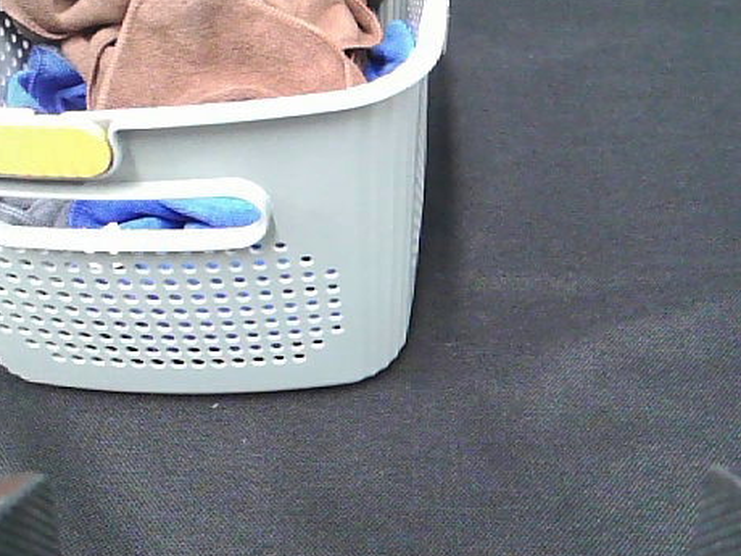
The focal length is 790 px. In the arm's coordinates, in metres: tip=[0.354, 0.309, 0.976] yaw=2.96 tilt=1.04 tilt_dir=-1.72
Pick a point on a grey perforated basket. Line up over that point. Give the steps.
Grey perforated basket: pixel (187, 307)
Where the gripper would land: below the picture
Error right in the picture ≈ -0.092 m
Error up in the picture ≈ 0.180 m
Picture right, in the arm's axes = (cos(yaw), sin(yaw)) = (cos(2.96), sin(2.96)) = (-0.984, 0.181)
Picture up, in the arm's axes = (-sin(yaw), cos(yaw)) = (-0.181, -0.984)
Move = error right * picture right + error up * picture up = -0.092 * (-0.984, 0.181) + 0.180 * (-0.181, -0.984) = (0.058, -0.194) m
Target = tip + move = (0.354, 0.309) + (0.058, -0.194) = (0.412, 0.115) m
Length of the move = sqrt(0.058^2 + (-0.194)^2) = 0.202 m
Lined up before moving (within 0.02 m)? 0.202 >= 0.02, so no
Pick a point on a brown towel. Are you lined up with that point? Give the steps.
Brown towel: pixel (187, 33)
Where the gripper would land: below the picture
Error right in the picture ≈ -0.112 m
Error up in the picture ≈ 0.358 m
Picture right, in the arm's axes = (cos(yaw), sin(yaw)) = (cos(2.96), sin(2.96)) = (-0.984, 0.181)
Picture up, in the arm's axes = (-sin(yaw), cos(yaw)) = (-0.181, -0.984)
Move = error right * picture right + error up * picture up = -0.112 * (-0.984, 0.181) + 0.358 * (-0.181, -0.984) = (0.045, -0.373) m
Target = tip + move = (0.354, 0.309) + (0.045, -0.373) = (0.399, -0.064) m
Length of the move = sqrt(0.045^2 + (-0.373)^2) = 0.376 m
Lined up (within 0.02 m)? 0.376 >= 0.02, so no
